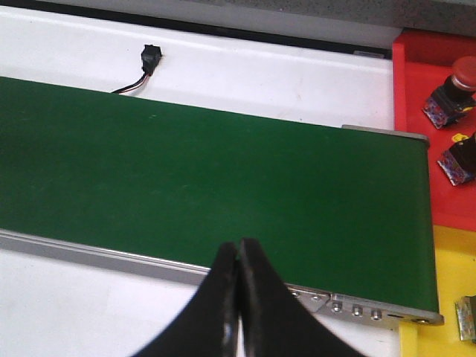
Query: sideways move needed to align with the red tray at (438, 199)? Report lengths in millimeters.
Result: 200 to the right
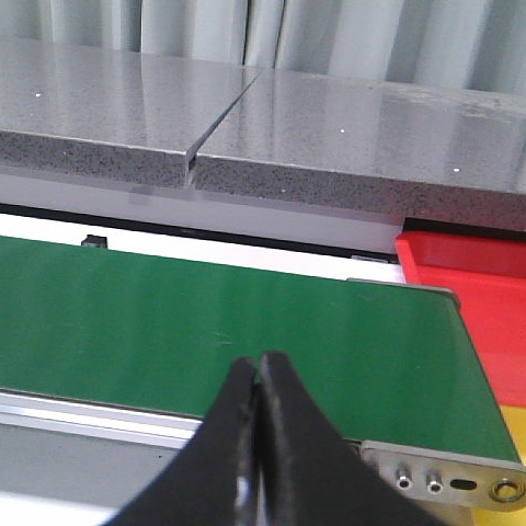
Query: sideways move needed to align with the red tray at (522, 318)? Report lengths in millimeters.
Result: 236 to the right
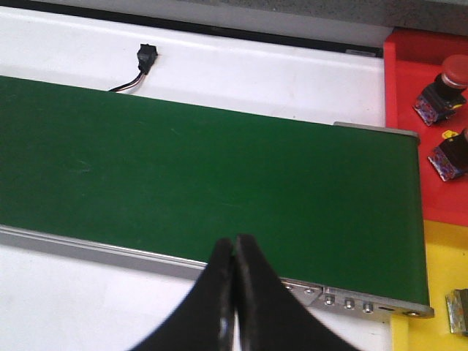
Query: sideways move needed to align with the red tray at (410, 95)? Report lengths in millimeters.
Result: 211 to the right
